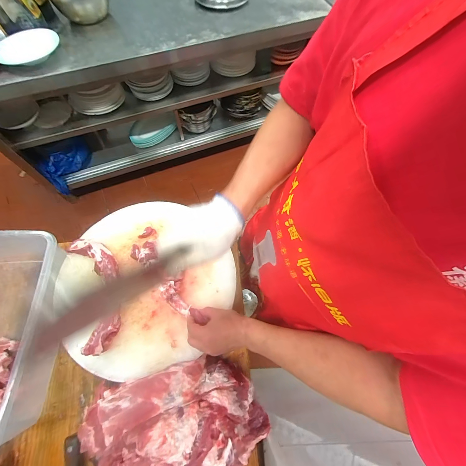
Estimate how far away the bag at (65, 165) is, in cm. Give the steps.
Endpoints: (65, 139), (65, 195)
Real size ≈ 34.1 cm
Apparent size = 195 − 139 = 56 px
Focal length ≈ 230 px
Depth = focal length × real size / apparent size = 230 × 34.1 / 56 = 140.1 cm
